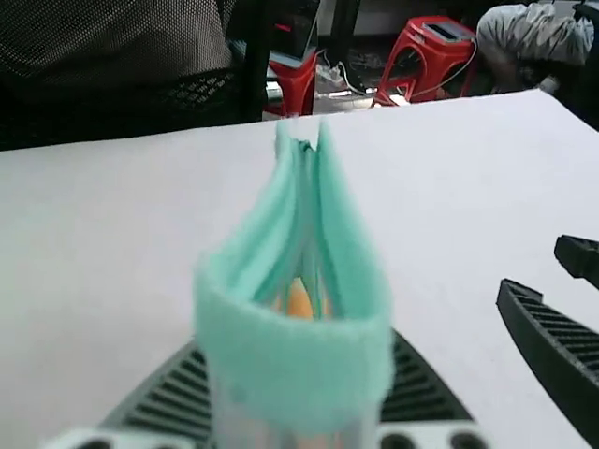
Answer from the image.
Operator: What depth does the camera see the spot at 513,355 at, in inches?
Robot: 11.2 inches or so.
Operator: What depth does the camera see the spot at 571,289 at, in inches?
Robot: 13.1 inches or so.
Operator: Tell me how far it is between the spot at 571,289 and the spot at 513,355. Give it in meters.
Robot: Around 0.093 meters.
